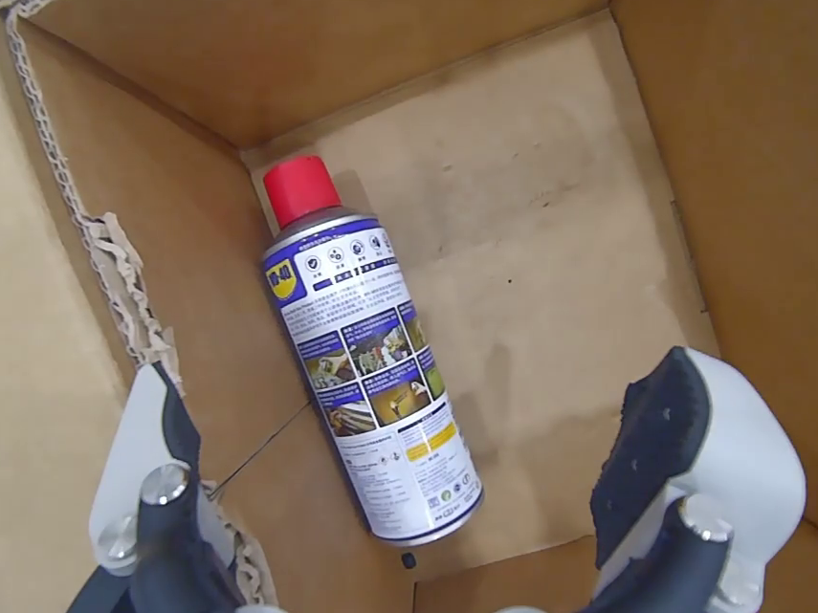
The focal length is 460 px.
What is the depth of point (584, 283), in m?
0.255
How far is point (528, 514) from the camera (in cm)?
27.7
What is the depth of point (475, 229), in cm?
25.5
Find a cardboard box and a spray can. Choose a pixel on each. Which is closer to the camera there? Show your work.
Cardboard box: at (782, 141), depth ≈ 15.7 cm
Spray can: at (367, 373), depth ≈ 20.6 cm
Comparison: 15.7 < 20.6
Closer to the camera: cardboard box
